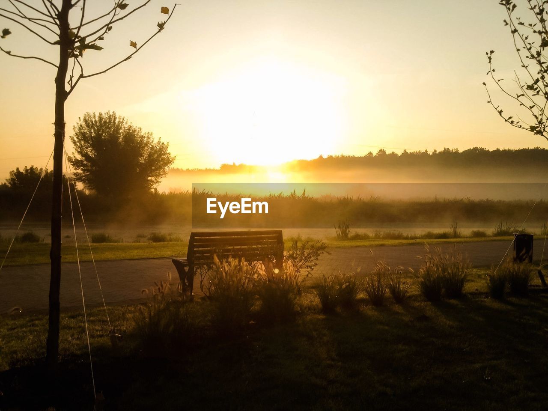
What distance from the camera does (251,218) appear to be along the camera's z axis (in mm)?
40062

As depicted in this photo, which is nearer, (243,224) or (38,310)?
(38,310)

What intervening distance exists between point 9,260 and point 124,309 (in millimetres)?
8052

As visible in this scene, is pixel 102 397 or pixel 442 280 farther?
pixel 442 280

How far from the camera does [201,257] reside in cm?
861

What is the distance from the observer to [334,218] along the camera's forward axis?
42781 millimetres

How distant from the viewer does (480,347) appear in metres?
5.97

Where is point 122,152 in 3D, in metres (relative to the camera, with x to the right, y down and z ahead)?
(-14.10, -4.93, 44.81)

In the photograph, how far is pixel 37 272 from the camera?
1146 centimetres

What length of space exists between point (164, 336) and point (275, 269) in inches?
106

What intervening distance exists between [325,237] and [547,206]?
29.2m

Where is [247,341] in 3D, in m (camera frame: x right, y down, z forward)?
(-0.34, 1.71, 6.02)

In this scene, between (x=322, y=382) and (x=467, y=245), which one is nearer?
(x=322, y=382)

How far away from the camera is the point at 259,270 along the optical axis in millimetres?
7609

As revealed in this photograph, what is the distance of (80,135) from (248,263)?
40.8 m

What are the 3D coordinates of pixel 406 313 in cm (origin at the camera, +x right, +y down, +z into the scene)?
(209, 170, 757)

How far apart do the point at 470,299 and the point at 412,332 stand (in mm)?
2723

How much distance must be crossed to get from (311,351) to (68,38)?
14.0 feet

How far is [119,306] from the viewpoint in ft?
26.1

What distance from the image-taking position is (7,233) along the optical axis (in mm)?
27109

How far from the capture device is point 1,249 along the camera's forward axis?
56.0 ft

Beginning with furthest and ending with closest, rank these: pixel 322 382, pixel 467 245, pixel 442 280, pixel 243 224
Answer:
pixel 243 224
pixel 467 245
pixel 442 280
pixel 322 382

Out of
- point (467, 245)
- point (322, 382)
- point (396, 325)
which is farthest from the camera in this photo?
point (467, 245)
